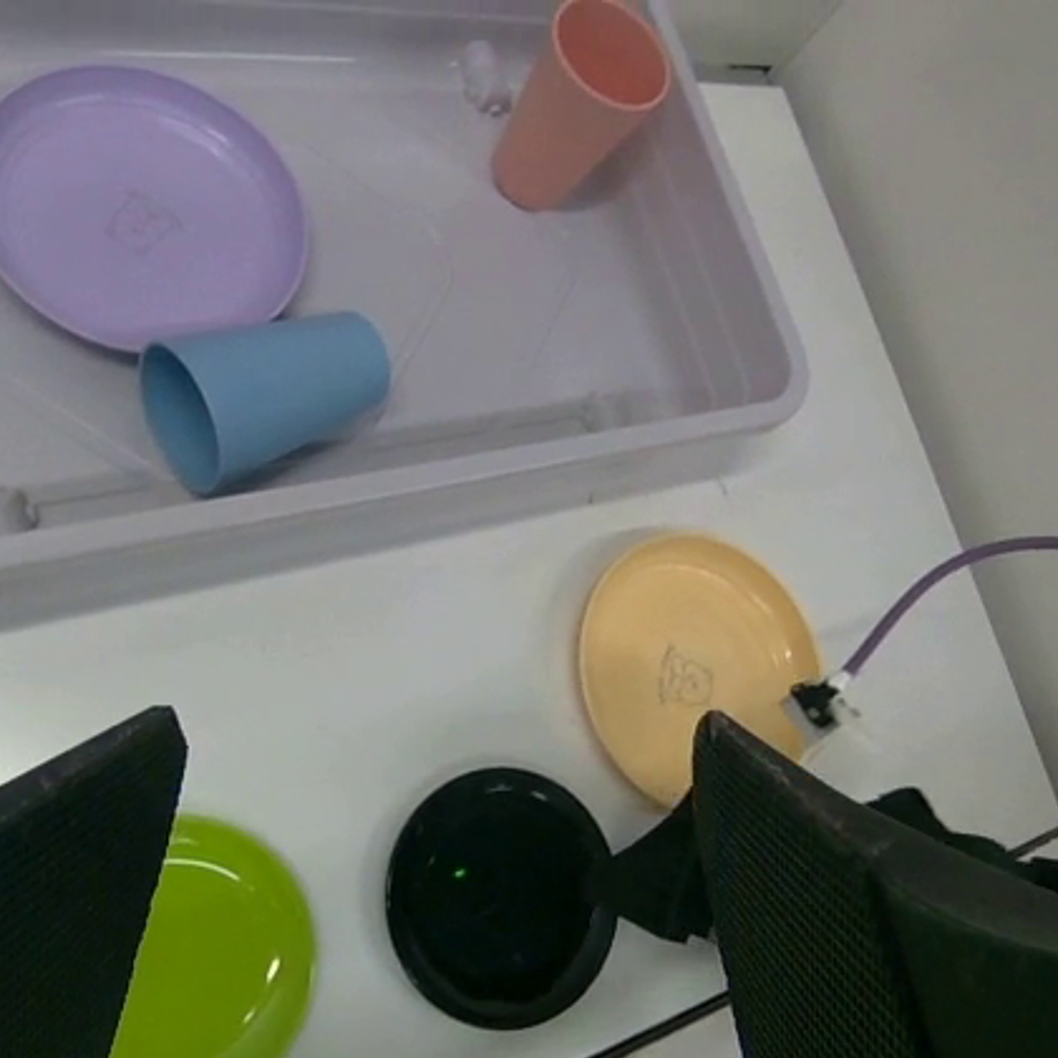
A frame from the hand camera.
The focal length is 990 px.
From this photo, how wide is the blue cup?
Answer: about 2.7 inches
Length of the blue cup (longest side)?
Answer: about 5.7 inches
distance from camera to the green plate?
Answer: about 20.4 inches
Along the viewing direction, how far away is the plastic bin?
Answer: about 28.8 inches
